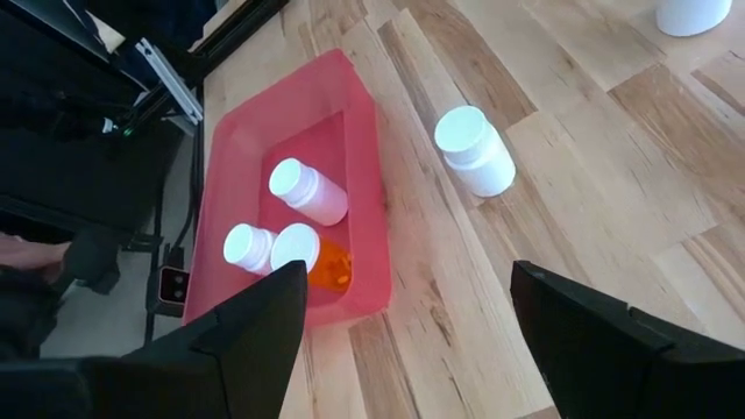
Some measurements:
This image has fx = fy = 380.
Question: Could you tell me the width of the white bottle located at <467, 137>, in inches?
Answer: 1.5 inches.

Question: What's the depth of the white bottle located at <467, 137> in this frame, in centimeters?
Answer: 24.4 centimeters.

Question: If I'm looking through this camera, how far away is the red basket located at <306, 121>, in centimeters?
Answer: 44.5 centimeters.

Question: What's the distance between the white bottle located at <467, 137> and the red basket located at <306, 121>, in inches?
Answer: 10.0 inches.

